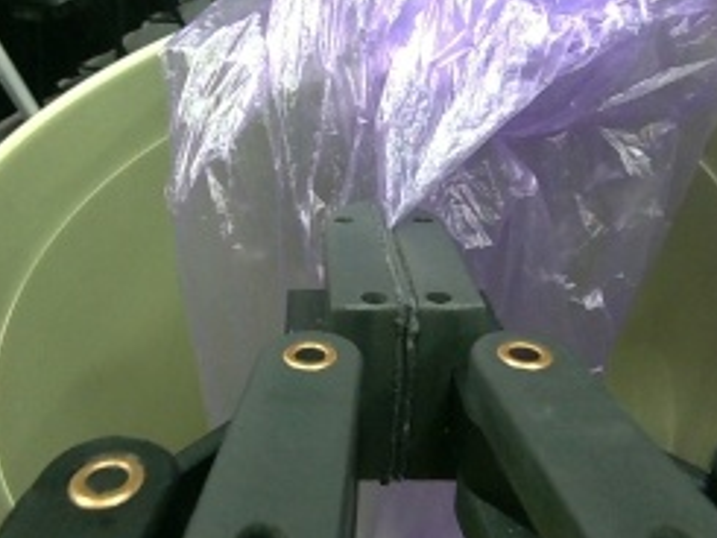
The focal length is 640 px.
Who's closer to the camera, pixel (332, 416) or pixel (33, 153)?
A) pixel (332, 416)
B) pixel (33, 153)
A)
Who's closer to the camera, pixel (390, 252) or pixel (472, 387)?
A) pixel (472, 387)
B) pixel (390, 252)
A)
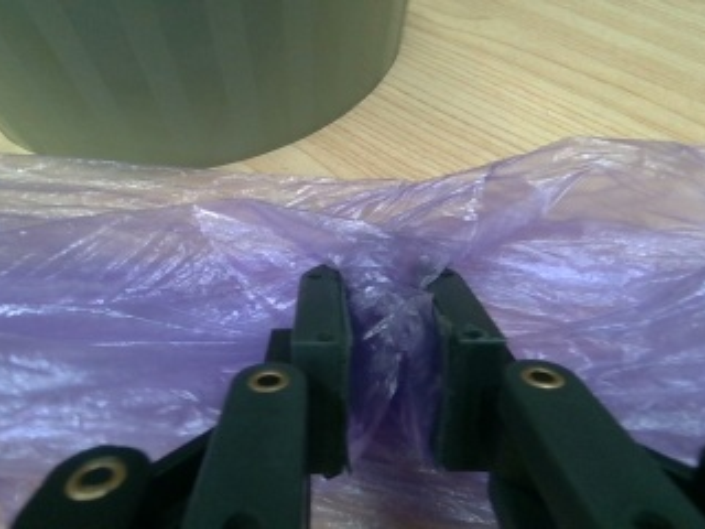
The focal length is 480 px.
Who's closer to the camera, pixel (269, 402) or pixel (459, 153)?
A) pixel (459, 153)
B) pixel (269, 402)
B)
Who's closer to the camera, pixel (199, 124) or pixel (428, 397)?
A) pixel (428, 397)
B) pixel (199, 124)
A)
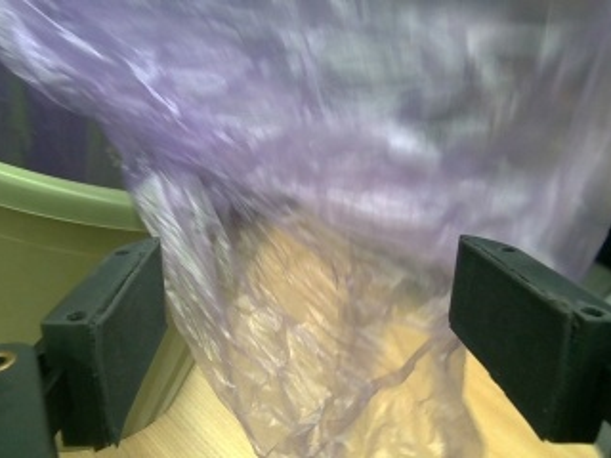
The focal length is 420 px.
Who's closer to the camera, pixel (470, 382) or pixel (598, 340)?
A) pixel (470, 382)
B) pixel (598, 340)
B)
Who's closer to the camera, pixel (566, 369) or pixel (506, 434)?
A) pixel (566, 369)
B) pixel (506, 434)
A)
